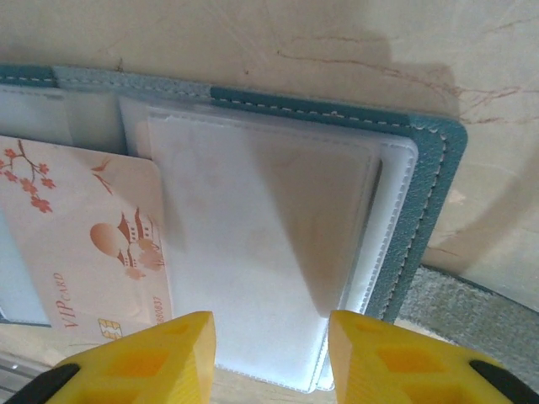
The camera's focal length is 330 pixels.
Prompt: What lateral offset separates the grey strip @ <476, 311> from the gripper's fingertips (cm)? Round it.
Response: 6 to the right

